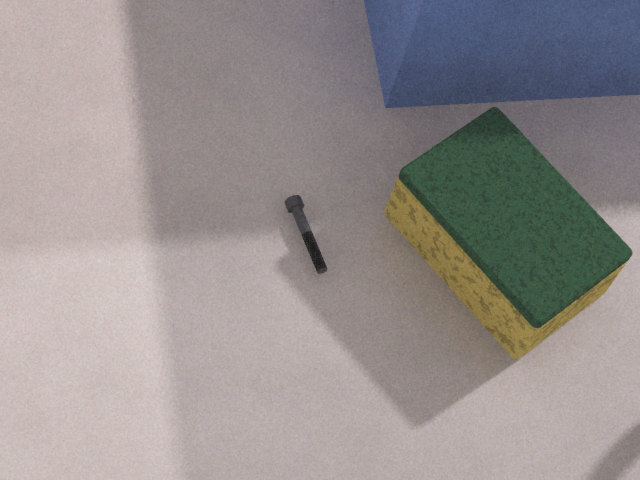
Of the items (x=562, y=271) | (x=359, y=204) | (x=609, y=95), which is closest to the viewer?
(x=562, y=271)

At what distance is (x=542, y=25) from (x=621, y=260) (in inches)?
4.23

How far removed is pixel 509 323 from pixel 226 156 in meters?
0.146

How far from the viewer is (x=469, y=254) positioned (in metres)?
0.678

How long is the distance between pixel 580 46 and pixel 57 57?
0.765 feet

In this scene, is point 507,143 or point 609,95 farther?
point 609,95

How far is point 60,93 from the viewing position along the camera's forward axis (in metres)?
0.726

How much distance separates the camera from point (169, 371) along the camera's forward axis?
0.673 metres

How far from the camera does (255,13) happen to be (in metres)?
0.761

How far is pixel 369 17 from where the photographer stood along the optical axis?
0.766m

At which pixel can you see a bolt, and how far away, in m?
[305,231], 0.706 m

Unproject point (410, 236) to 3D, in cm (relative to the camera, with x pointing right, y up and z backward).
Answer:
(3.9, 0.2, -71.2)

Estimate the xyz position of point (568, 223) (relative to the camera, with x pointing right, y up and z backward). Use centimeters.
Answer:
(10.4, 0.7, -68.9)

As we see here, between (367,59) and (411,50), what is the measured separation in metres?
0.055

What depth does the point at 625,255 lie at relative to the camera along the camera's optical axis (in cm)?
68.6

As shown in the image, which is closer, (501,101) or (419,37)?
(419,37)

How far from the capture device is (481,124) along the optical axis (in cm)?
70.5

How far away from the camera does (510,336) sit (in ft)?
2.259
